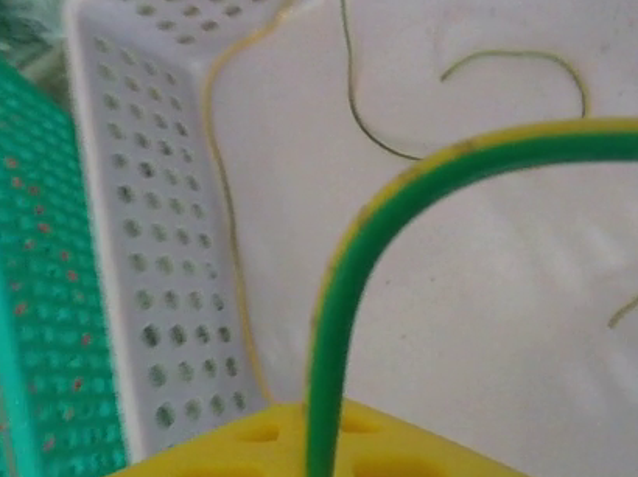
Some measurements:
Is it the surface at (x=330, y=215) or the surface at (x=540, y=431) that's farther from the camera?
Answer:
Looking at the surface at (x=330, y=215) and the surface at (x=540, y=431), the one further back is the surface at (x=330, y=215).
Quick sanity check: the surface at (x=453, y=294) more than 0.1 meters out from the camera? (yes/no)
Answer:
yes
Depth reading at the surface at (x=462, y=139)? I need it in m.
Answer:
In this image, the depth of the surface at (x=462, y=139) is roughly 0.254 meters.
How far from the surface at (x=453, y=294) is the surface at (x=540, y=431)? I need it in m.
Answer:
Measured point to point, the surface at (x=540, y=431) and the surface at (x=453, y=294) are 0.059 meters apart.
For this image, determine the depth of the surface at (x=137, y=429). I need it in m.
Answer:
The distance from the camera to the surface at (x=137, y=429) comes out to 0.209 meters.
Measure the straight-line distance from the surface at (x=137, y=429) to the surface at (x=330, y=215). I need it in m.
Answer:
Measured point to point, the surface at (x=137, y=429) and the surface at (x=330, y=215) are 0.121 meters apart.
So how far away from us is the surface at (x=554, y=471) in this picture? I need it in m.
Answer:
The surface at (x=554, y=471) has a depth from the camera of 0.226 meters.
